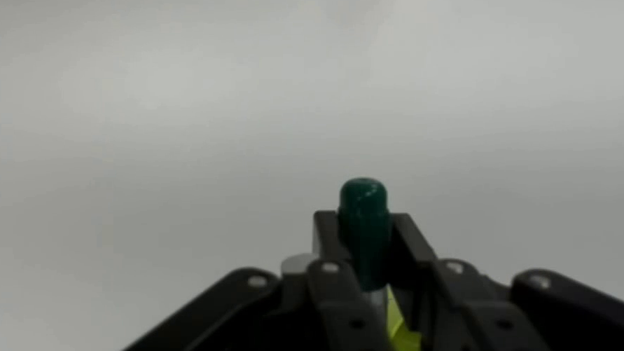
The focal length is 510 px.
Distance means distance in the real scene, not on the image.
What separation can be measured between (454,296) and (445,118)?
0.975ft

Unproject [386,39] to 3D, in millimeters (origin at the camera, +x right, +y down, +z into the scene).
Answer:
(55, -101, 392)

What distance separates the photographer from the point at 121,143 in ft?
1.049

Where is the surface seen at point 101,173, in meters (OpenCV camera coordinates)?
(-0.132, -0.001, 0.313)

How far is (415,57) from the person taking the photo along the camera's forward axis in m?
0.397

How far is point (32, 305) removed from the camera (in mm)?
289

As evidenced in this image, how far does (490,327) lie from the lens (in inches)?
3.90

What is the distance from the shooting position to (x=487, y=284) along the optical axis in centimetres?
12.5

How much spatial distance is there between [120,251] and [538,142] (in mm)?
326

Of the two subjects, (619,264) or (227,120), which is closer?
(227,120)

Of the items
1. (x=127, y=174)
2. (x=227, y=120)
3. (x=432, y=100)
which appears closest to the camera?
(x=127, y=174)

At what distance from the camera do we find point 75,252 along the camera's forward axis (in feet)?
0.988

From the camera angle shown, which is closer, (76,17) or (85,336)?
(85,336)

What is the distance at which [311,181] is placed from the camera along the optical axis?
0.356 meters

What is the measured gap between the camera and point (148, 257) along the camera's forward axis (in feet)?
1.030

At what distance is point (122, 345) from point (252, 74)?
0.195 metres

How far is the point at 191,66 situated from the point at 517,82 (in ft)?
0.841

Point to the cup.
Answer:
(405, 341)
